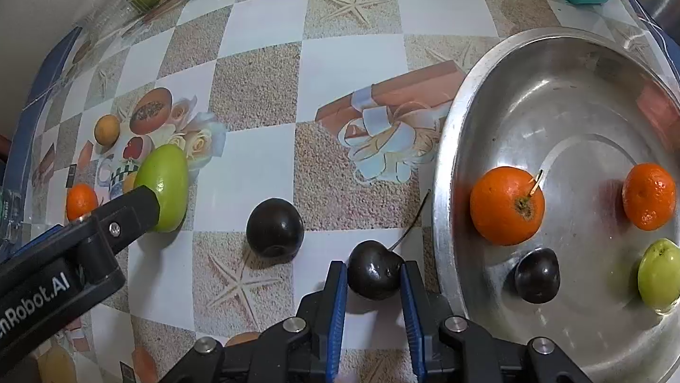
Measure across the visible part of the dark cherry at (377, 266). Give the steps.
Physical size ≈ 2.4 cm
Edges: (360, 295), (387, 249)
Size in pixels = √((387 - 360)² + (295 - 249)²) = 53 px
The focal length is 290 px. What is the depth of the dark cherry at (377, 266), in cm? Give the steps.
Distance = focal length × physical size / size in pixels = 290 × 2.4 / 53 = 13.1 cm
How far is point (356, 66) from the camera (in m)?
0.164
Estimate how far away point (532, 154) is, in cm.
14.6
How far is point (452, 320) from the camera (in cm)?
7.8
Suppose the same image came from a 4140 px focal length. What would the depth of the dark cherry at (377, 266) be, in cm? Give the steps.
Distance = focal length × physical size / size in pixels = 4140 × 2.4 / 53 = 187.5 cm
